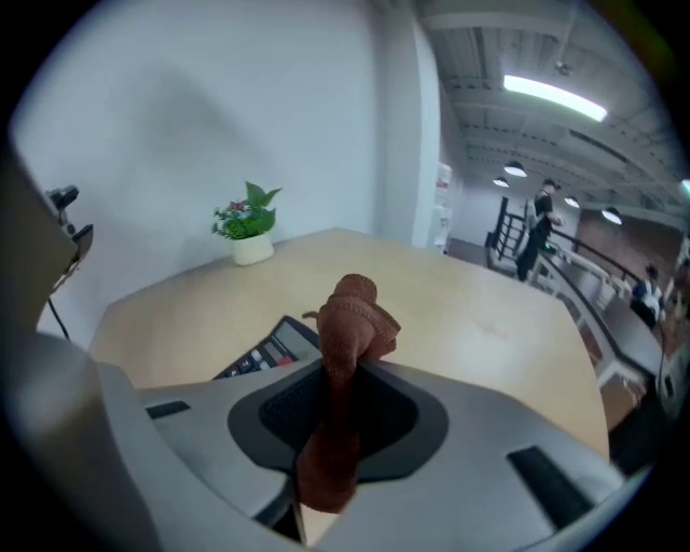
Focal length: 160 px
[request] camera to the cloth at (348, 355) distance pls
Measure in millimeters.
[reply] It's 88 millimeters away.
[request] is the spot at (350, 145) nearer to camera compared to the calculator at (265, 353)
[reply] No
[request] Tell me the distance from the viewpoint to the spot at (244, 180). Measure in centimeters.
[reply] The spot at (244, 180) sits about 46.1 centimeters away.
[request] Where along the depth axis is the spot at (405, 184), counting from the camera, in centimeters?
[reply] Maybe 100.6 centimeters.
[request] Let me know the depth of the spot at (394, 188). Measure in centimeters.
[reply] I'd estimate 106.1 centimeters.
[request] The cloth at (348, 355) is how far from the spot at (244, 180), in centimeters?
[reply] I get 63.0 centimeters.
